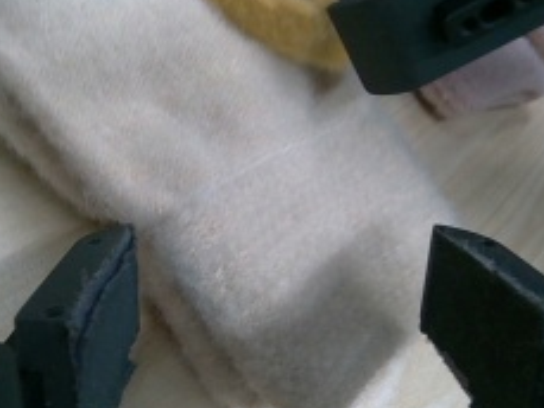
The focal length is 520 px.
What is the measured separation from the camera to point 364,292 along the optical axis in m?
0.122

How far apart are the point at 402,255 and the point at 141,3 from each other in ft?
0.280

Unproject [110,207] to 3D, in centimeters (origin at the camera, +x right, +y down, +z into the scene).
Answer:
(-3.4, 0.1, 10.6)

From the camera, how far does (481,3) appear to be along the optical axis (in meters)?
0.103

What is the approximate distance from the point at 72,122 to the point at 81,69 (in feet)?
0.038

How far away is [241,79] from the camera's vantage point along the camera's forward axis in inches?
4.75

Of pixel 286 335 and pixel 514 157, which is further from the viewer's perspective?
pixel 514 157

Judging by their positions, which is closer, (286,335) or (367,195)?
(286,335)

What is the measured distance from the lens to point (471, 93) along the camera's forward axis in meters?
0.197

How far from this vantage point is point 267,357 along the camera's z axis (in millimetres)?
106

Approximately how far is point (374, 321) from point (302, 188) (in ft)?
0.115

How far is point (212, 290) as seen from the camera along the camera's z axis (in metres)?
0.105

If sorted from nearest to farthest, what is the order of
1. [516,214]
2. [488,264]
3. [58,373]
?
[58,373], [488,264], [516,214]

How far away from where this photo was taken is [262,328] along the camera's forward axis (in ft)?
0.351

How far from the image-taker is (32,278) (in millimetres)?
113

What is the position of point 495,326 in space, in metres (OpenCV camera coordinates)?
(0.035, 0.019, 0.081)

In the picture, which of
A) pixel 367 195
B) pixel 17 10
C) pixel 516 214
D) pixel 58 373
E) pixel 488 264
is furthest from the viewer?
pixel 516 214

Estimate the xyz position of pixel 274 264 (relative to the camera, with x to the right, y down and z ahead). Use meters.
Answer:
(0.000, 0.013, 0.113)

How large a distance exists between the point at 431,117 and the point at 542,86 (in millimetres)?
59

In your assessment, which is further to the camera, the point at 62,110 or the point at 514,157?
the point at 514,157

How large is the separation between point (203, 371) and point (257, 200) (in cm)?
4.2

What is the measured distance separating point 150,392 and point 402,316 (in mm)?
61

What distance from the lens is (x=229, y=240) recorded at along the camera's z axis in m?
0.110
